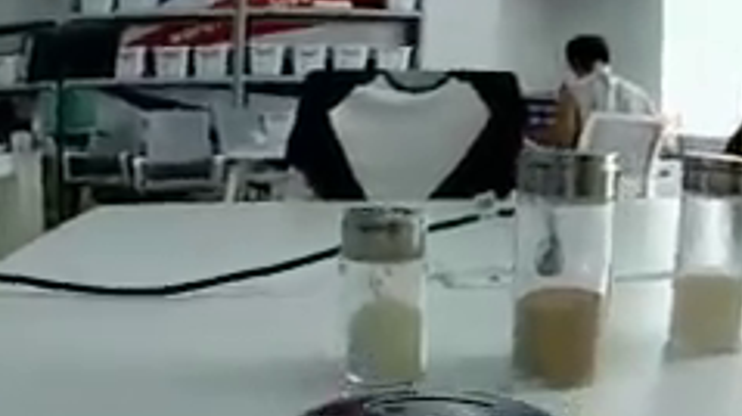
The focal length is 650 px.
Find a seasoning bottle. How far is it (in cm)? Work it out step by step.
Position in the image: (569, 190)
Endpoints: (515, 265), (611, 272)
Size in pixels = √((611 - 515)² + (272 - 265)²) = 96 px
Actual size ≈ 5.1 cm
Depth = focal length · actual size / size in pixels = 650 · 5.1 / 96 = 34.5 cm
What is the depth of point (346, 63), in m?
4.845
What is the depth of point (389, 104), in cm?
128.7
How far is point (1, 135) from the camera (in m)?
4.453
